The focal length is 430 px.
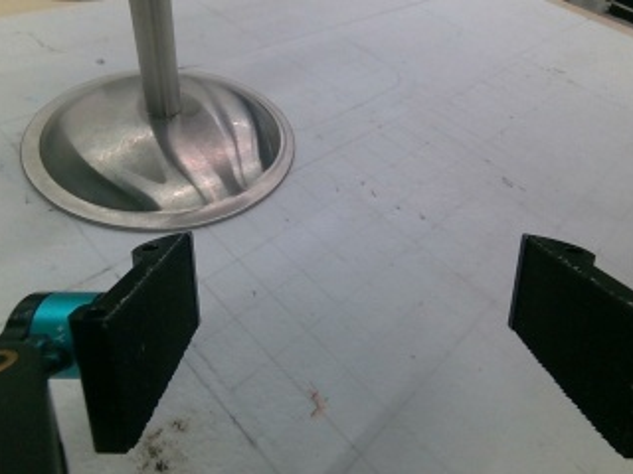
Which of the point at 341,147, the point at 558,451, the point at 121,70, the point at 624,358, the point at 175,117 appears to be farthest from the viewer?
the point at 121,70

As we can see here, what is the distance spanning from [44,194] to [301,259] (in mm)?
128

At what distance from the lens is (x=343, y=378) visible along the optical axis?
0.170m

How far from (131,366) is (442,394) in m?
0.135

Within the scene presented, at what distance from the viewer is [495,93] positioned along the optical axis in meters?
0.346

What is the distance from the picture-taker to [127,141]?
0.236 metres

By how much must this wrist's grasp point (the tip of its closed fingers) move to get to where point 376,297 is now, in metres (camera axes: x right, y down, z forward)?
(0.019, 0.020, 0.084)

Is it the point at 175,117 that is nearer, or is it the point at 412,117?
the point at 175,117

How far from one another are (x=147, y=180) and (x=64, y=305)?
15.5 cm

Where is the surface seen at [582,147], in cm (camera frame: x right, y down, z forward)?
(19.4, -6.6, 31.3)

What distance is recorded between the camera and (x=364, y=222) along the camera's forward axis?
229 millimetres

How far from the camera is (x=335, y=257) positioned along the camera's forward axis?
0.689 ft

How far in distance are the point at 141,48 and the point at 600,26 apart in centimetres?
53.0

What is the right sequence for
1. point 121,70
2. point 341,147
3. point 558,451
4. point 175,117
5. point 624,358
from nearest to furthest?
1. point 624,358
2. point 558,451
3. point 175,117
4. point 341,147
5. point 121,70

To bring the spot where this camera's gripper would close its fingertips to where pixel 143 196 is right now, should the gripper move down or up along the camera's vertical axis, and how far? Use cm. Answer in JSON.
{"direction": "up", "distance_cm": 2.8}

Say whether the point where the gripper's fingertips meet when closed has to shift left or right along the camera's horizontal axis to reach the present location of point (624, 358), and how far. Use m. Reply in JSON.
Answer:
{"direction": "right", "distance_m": 0.041}

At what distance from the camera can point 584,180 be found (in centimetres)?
28.5

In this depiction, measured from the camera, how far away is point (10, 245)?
187 mm

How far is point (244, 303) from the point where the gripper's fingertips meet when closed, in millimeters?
85

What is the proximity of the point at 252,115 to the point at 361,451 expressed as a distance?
201mm

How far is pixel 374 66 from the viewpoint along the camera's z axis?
0.346 metres

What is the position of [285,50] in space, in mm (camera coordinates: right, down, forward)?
(-25, -150, 343)

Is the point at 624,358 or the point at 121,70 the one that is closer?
the point at 624,358

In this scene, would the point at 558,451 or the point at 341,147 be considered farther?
the point at 341,147

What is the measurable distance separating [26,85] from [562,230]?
1.104 ft

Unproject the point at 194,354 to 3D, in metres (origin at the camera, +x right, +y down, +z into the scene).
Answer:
(-0.048, 0.046, 0.167)

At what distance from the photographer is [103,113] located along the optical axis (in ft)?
0.817
